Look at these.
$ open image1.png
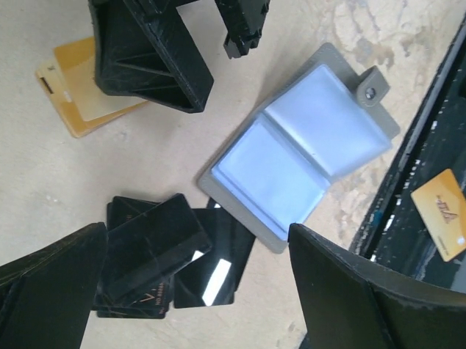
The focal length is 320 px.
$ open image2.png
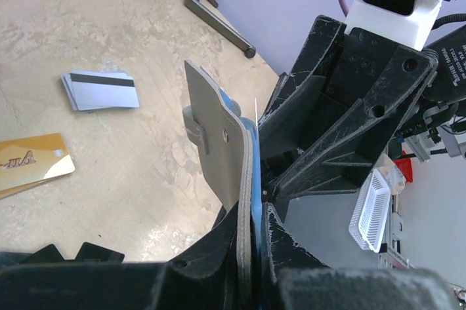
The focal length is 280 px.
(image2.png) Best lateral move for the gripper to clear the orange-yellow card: right.
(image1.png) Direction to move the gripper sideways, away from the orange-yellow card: left.
